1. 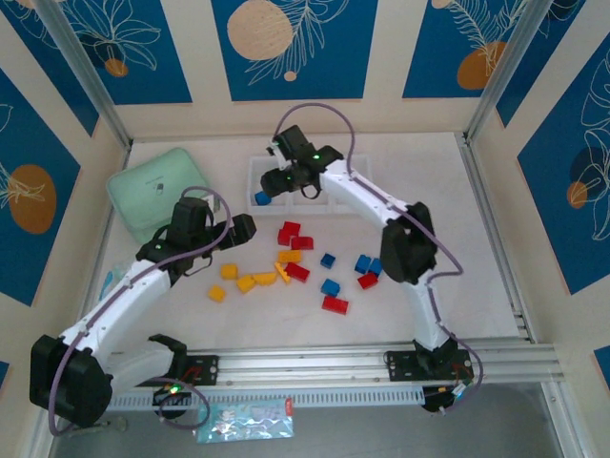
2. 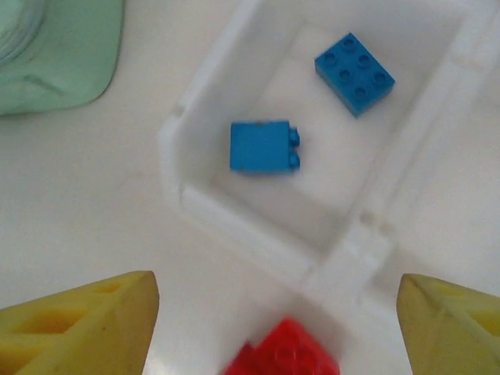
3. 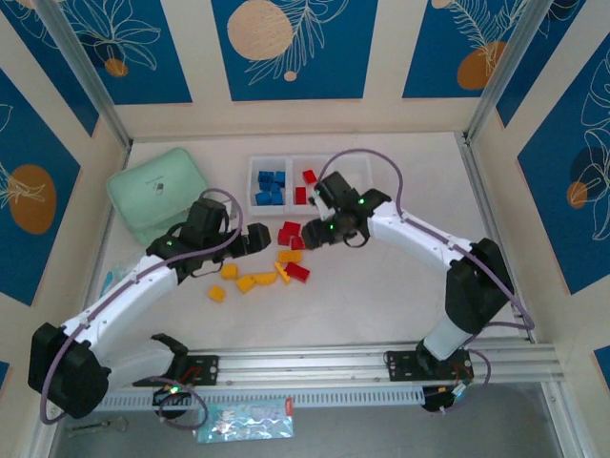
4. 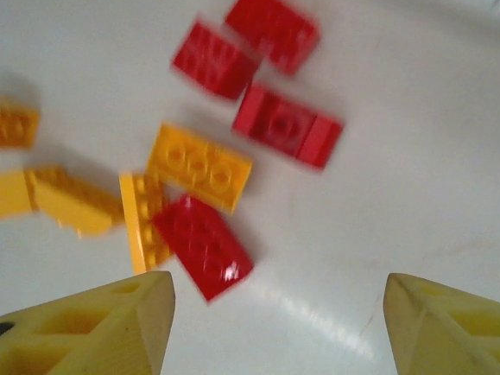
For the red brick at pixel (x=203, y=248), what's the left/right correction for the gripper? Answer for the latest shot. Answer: 2 inches to the left
